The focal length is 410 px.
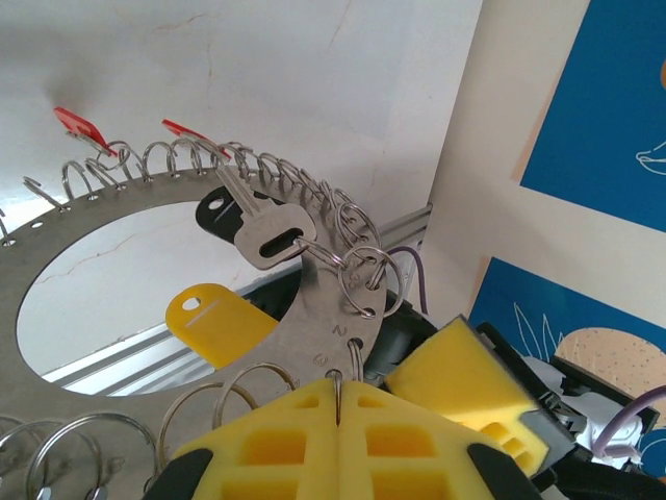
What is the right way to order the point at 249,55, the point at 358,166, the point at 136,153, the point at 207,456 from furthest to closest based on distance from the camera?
the point at 358,166
the point at 249,55
the point at 136,153
the point at 207,456

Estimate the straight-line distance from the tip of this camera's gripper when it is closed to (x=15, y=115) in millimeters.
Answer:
222

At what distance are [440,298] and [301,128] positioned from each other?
0.49 meters

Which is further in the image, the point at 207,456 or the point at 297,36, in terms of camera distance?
the point at 297,36

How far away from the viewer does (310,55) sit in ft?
1.13

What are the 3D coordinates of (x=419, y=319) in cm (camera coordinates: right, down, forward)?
(8.6, 7.0, 41.0)

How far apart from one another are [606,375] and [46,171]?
740mm

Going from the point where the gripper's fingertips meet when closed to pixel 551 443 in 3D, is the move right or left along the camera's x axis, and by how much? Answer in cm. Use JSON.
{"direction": "right", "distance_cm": 6.9}

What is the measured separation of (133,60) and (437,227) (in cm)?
57.4

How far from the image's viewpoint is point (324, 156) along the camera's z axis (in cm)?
41.9

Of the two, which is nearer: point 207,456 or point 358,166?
point 207,456

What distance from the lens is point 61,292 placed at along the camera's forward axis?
25.9 centimetres

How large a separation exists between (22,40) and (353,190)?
1.121 ft

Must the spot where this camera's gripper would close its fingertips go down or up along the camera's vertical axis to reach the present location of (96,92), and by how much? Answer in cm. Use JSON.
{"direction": "up", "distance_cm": 12.3}

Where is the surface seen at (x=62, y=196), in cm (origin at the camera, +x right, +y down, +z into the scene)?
(-15.8, -3.1, 23.7)

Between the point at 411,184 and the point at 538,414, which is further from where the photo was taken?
the point at 411,184

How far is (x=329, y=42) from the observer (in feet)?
1.17

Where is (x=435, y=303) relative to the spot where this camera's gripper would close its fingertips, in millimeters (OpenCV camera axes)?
(190, 67, 677)

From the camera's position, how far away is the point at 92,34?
21.6 centimetres

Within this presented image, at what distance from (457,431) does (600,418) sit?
41.1 cm

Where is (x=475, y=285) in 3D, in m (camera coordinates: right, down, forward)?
(0.246, 0.064, 0.712)

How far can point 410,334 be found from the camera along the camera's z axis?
0.40m

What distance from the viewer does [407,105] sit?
0.51 m

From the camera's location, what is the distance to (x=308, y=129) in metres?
0.38

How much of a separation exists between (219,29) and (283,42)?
0.06m

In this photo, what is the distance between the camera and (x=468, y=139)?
64.4 cm

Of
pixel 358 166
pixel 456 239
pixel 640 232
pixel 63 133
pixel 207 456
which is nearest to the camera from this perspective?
pixel 207 456
